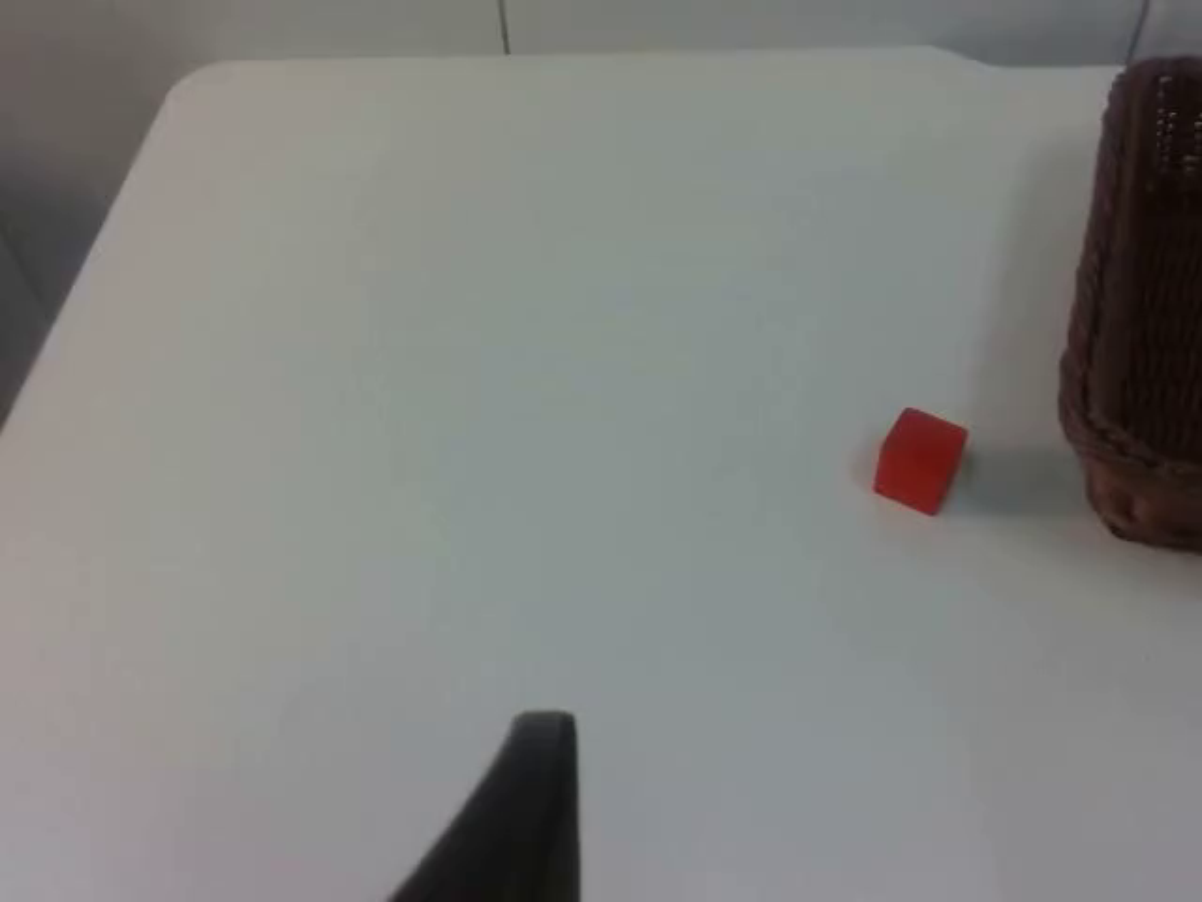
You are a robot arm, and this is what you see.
* **nearer of the red block and the basket:** The red block.
* **Distance (the basket @ (x=1142, y=318), the red block @ (x=921, y=461)):** 16.5 cm.
* **width of the red block in scene:** 3.2 cm.
